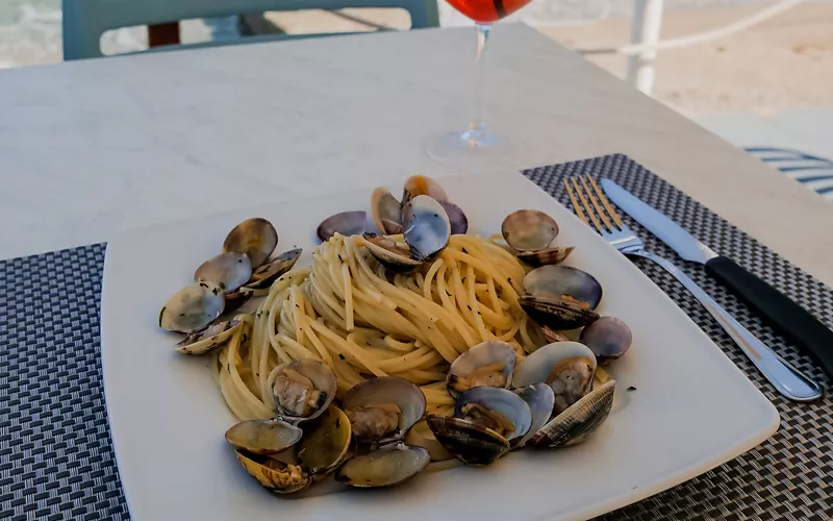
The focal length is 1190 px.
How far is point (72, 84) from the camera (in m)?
0.815
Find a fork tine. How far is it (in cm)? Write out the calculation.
Pixel: (594, 201)
Opposite edges: (580, 175), (610, 230)
Apparent size = √((610 − 580)² + (230 − 175)²) = 63 px
True size ≈ 3.6 cm
Depth = focal length × true size ÷ apparent size = 1190 × 3.6 ÷ 63 = 68.0 cm
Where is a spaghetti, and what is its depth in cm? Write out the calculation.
Pixel: (377, 319)
Opposite edges: (215, 356), (518, 291)
Apparent size = √((518 − 215)² + (356 − 291)²) = 310 px
True size ≈ 14.2 cm
Depth = focal length × true size ÷ apparent size = 1190 × 14.2 ÷ 310 = 54.5 cm
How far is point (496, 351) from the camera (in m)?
0.510
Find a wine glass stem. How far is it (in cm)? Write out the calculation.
Pixel: (478, 88)
Opposite edges: (474, 144), (483, 24)
Apparent size = √((483 − 474)² + (144 − 24)²) = 120 px
True size ≈ 7.5 cm
Depth = focal length × true size ÷ apparent size = 1190 × 7.5 ÷ 120 = 74.4 cm
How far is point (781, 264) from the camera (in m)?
0.620
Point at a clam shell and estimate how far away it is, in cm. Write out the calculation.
Pixel: (383, 467)
Opposite edges: (335, 477), (430, 456)
Apparent size = √((430 − 335)² + (477 − 456)²) = 97 px
True size ≈ 3.8 cm
Depth = focal length × true size ÷ apparent size = 1190 × 3.8 ÷ 97 = 46.6 cm
